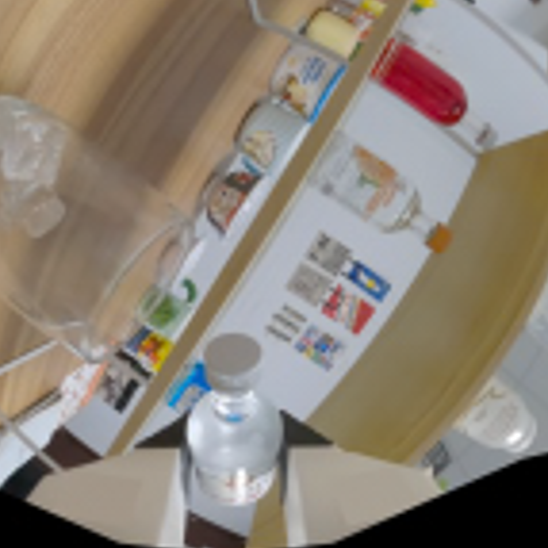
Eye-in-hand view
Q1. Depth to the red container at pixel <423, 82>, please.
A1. The depth is 6.7 in.

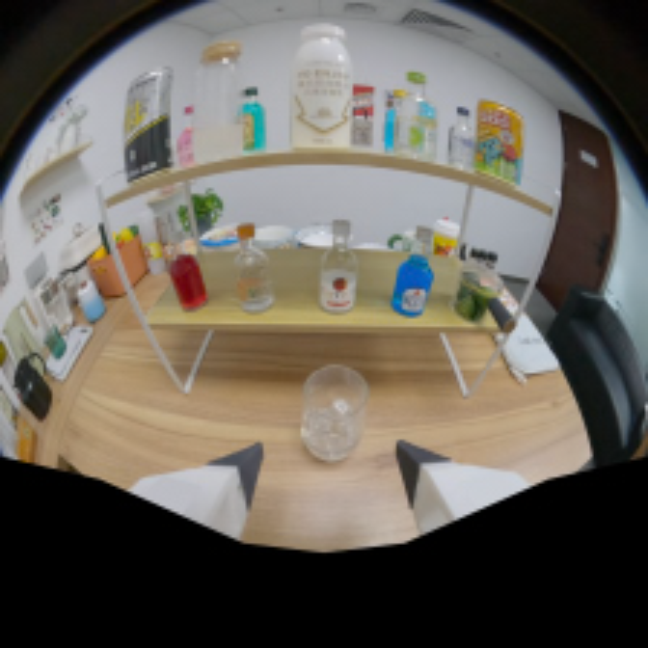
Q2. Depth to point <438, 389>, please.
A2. The depth is 15.2 in.

